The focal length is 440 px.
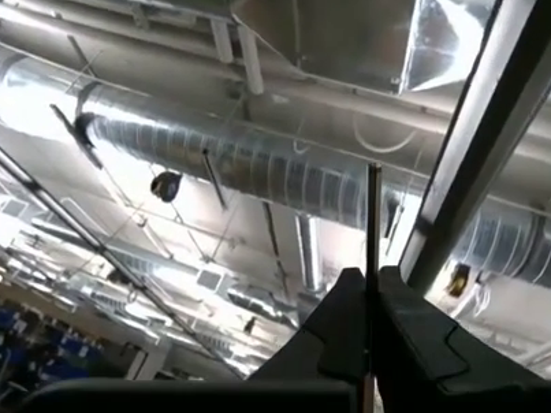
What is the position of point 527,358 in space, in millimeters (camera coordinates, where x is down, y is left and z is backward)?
(1407, -2312, -3787)

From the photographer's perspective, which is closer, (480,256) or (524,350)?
(480,256)

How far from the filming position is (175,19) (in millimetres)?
2667

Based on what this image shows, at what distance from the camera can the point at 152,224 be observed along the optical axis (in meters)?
5.093

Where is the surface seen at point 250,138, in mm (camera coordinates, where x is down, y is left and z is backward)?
(-428, 147, -2868)

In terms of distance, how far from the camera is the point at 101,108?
10.352ft

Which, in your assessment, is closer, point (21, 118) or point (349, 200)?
point (349, 200)

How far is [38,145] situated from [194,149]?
2.158m

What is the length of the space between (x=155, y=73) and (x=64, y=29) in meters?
0.593

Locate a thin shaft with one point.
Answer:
[371,224]

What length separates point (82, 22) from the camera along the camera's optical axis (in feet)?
9.403

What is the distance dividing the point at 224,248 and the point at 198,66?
103.91 inches

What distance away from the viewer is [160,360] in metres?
5.284

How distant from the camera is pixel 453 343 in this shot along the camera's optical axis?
6.5 centimetres

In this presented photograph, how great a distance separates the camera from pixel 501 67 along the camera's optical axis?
1135mm

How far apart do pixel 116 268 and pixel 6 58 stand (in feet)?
8.446

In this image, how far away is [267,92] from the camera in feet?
8.893

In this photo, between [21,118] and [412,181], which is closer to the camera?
[412,181]
